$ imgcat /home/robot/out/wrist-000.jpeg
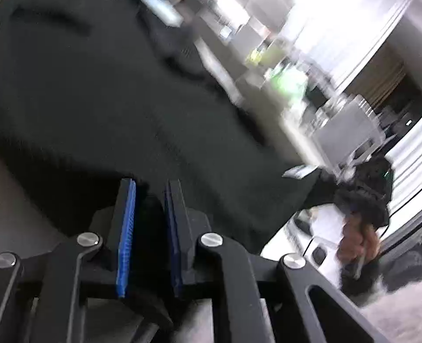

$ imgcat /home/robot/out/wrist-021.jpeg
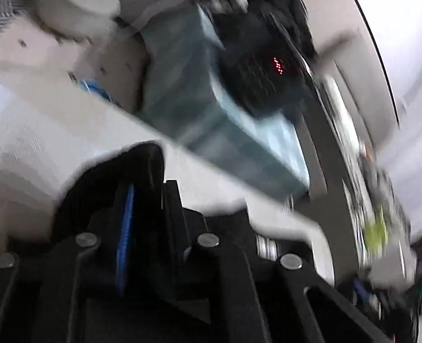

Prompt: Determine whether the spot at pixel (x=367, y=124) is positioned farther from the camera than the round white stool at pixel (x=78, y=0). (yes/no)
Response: yes

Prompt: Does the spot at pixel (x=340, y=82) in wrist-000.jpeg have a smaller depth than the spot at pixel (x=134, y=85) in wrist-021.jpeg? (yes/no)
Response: no

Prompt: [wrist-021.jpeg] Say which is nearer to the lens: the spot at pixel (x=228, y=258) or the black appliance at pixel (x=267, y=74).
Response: the spot at pixel (x=228, y=258)

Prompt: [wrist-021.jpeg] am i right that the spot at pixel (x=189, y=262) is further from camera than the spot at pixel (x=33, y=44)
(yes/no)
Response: no

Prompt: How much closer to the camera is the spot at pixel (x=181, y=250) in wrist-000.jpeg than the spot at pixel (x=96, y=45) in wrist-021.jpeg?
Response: 863 mm

